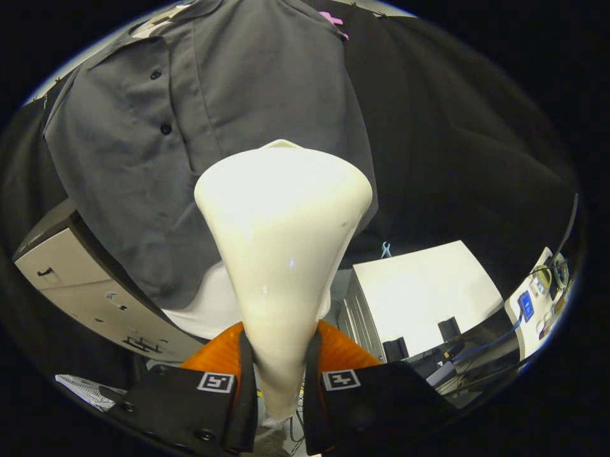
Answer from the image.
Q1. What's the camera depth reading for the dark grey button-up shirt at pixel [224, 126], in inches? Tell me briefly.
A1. Roughly 7.4in.

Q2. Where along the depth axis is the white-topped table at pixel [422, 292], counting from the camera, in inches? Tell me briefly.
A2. Roughly 22.5in.

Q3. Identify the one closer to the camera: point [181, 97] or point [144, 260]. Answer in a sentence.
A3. That's point [181, 97].

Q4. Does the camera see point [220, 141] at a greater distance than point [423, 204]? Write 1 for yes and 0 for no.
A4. 0

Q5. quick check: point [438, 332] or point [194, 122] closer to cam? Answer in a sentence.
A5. Point [194, 122] is nearer the lens.

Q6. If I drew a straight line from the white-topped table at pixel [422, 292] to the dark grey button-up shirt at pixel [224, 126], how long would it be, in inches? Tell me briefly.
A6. Best guess: 27.8in.

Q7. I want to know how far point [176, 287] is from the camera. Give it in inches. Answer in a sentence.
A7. That's 11.1in.

